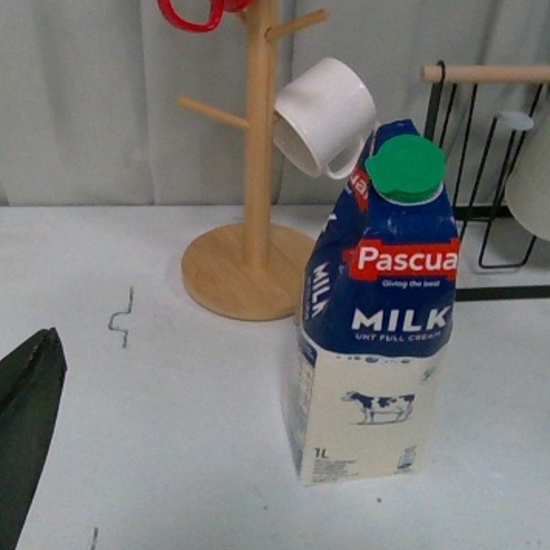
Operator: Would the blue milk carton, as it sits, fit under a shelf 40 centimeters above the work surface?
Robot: yes
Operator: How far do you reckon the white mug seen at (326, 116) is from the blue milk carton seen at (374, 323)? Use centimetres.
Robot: 20.7 centimeters
